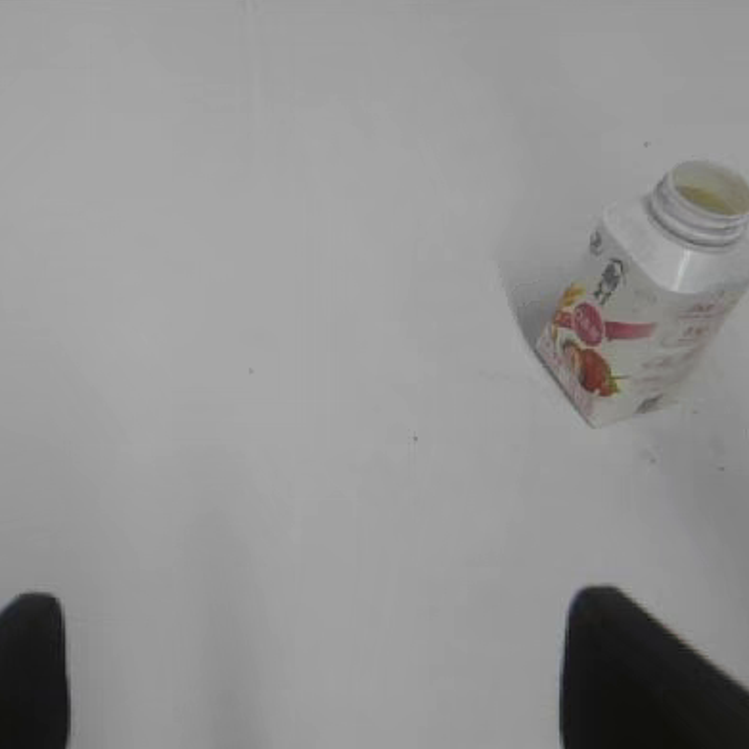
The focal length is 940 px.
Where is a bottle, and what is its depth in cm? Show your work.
Position in the image: (671, 261)
Opposite edges: (588, 248), (714, 332)
Size in pixels = sqrt((714 - 588)**2 + (332 - 248)**2) = 151 px
Actual size ~ 6.0 cm
Depth = focal length * actual size / size in pixels = 940 * 6.0 / 151 = 37.4 cm
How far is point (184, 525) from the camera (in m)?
0.384
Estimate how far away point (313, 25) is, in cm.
61.4
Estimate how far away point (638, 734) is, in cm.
9.6
